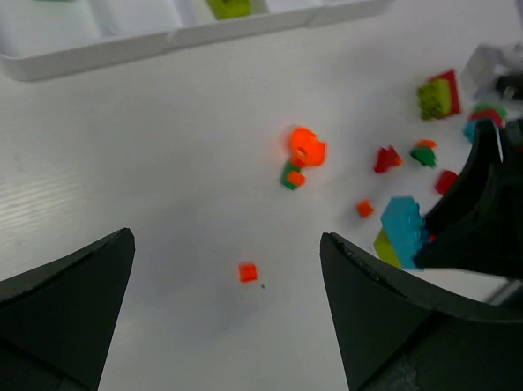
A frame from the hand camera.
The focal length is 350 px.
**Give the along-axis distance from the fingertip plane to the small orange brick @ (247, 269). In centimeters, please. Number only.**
8.2

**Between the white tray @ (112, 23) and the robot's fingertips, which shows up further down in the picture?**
The robot's fingertips

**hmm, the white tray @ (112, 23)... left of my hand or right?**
left

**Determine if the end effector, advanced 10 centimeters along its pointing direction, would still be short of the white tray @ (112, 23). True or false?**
True

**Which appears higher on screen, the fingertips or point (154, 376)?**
The fingertips

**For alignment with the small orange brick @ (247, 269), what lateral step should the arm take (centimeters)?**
1.3 to the right

